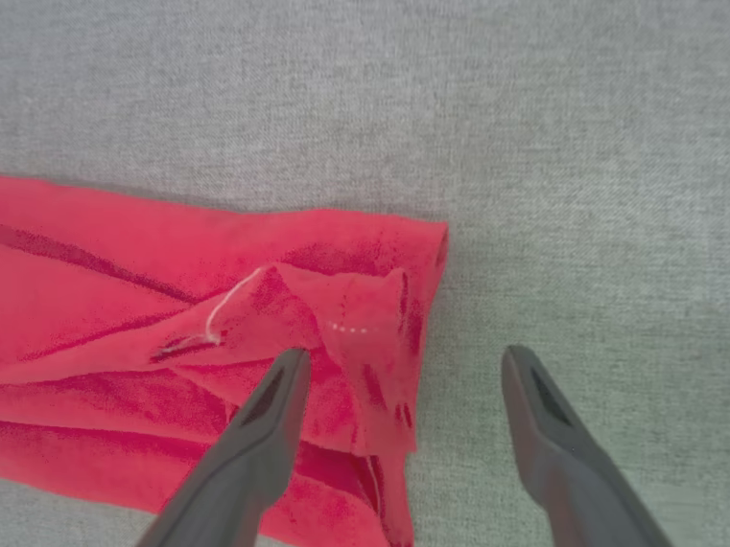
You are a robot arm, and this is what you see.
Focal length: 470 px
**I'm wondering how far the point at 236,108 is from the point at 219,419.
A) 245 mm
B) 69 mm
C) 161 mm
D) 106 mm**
D)

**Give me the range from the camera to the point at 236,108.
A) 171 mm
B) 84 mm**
A)

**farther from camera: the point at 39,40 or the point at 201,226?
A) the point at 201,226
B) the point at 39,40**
B)

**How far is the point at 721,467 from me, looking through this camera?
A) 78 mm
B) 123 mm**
B)

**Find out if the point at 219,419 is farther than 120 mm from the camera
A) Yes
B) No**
A)

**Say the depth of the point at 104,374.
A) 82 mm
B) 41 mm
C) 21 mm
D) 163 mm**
D)

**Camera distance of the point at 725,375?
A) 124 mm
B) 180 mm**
A)

